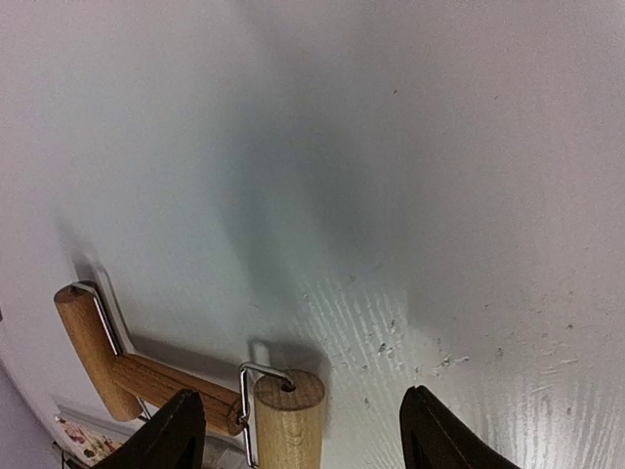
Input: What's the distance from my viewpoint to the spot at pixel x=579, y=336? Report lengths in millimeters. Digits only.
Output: 91
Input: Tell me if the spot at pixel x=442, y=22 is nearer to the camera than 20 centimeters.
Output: Yes
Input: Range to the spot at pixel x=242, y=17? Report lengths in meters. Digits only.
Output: 0.097
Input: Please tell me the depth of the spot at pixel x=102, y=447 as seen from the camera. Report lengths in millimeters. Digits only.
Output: 359
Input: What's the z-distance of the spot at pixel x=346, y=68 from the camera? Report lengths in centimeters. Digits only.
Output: 9.3
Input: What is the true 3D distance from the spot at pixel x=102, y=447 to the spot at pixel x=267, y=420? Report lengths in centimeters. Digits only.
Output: 43.2
